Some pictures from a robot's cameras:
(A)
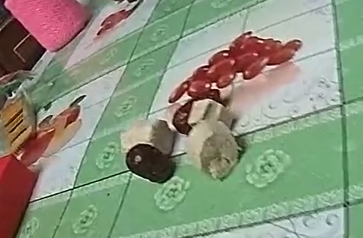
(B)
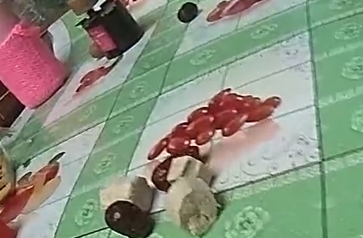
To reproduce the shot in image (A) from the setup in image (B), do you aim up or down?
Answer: down
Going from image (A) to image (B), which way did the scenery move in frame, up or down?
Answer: down
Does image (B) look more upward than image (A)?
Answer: yes
